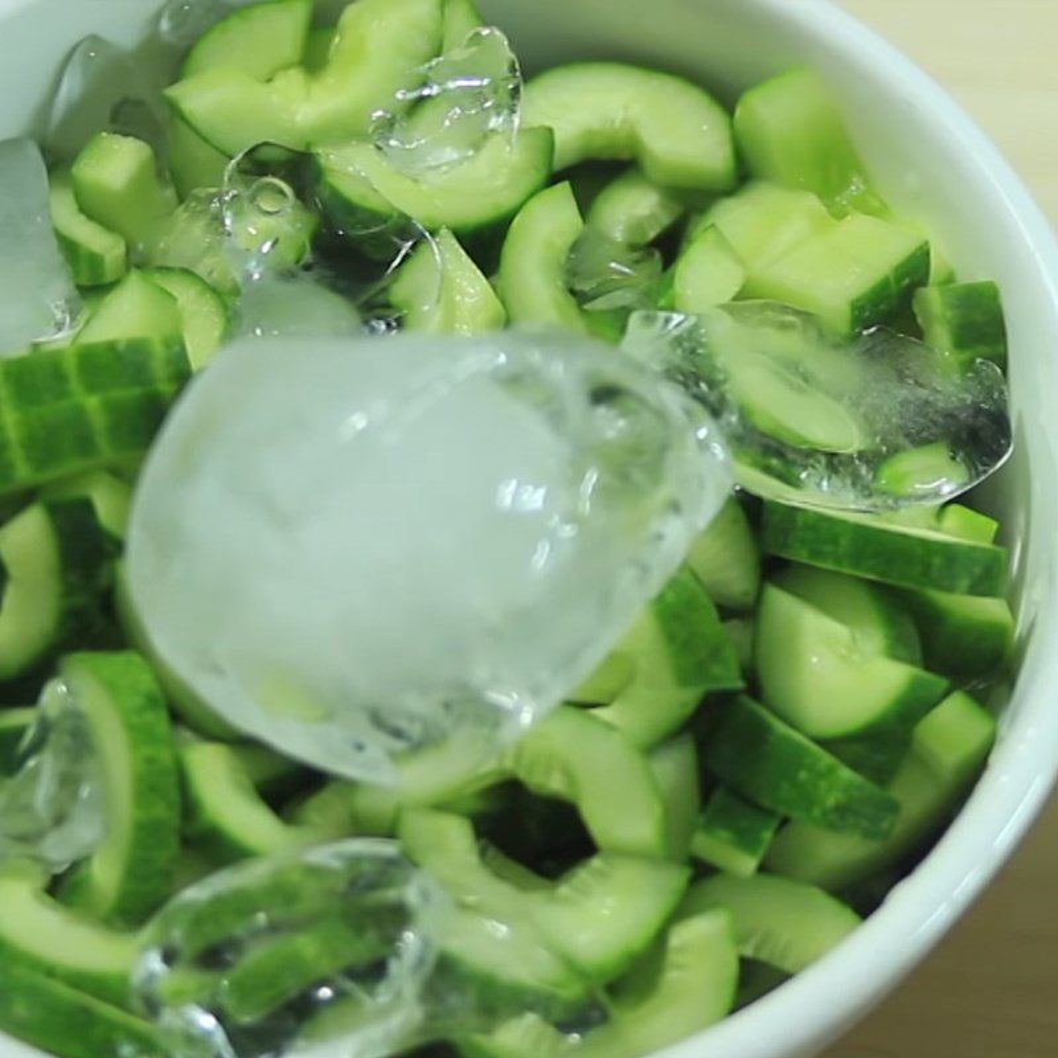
**Depth of the ice cube near <413, 533> from the viewer?
(A) 0.278 meters (B) 0.126 meters**
(A) 0.278 meters

**Determine whether the crinkle-cut cucumber piece near <126, 786> or the surface at <653, 164> is closer to the camera.
(A) the crinkle-cut cucumber piece near <126, 786> (B) the surface at <653, 164>**
(A) the crinkle-cut cucumber piece near <126, 786>

**Tell me the distance from the camera to the surface at <728, 217>.
(A) 0.347 meters (B) 0.713 meters (C) 0.497 meters**
(A) 0.347 meters

**I'd like to know the distance between the surface at <653, 164> and the crinkle-cut cucumber piece near <126, 786>.
(A) 0.318 meters (B) 0.114 meters (C) 0.531 meters (D) 0.191 meters**
(B) 0.114 meters

**Please compute the straight-line distance between the ice cube near <413, 533> and the surface at <909, 385>.
(A) 0.085 meters (B) 0.053 meters**
(A) 0.085 meters

**How far into the scene is the surface at <743, 837>, counting from the camera?
(A) 0.303 meters (B) 1.253 meters (C) 0.616 meters**
(A) 0.303 meters

